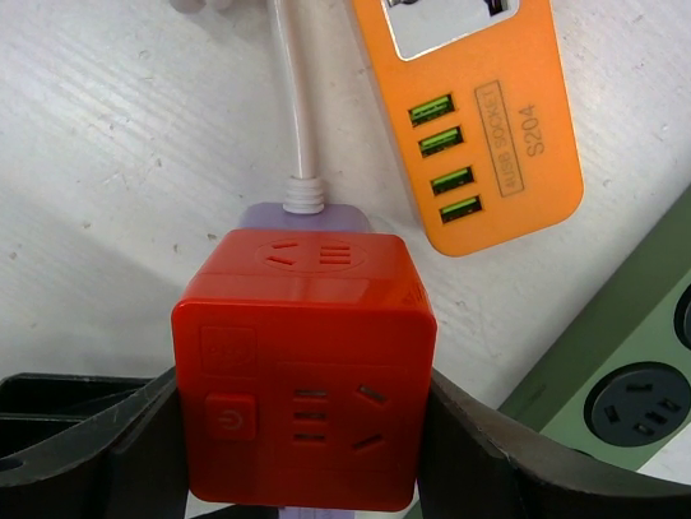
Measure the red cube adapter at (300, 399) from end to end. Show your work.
Actual size ~ 7.5 cm
Opposite edges: (295, 505), (308, 232)
Size in pixels = sqrt((308 - 295)**2 + (505 - 232)**2) = 273 px
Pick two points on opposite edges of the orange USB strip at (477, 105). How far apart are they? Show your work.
Actual size ~ 4.8 cm
Opposite edges: (393, 132), (562, 78)
Size in pixels = sqrt((562 - 393)**2 + (132 - 78)**2) = 177 px
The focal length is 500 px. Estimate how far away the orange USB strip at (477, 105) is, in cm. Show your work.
Depth = focal length * actual size / size in pixels = 500 * 4.8 / 177 = 13.6 cm
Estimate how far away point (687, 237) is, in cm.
16.7
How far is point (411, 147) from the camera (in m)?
0.147
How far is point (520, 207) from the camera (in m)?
0.152
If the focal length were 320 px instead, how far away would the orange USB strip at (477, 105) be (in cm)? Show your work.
Depth = focal length * actual size / size in pixels = 320 * 4.8 / 177 = 8.7 cm
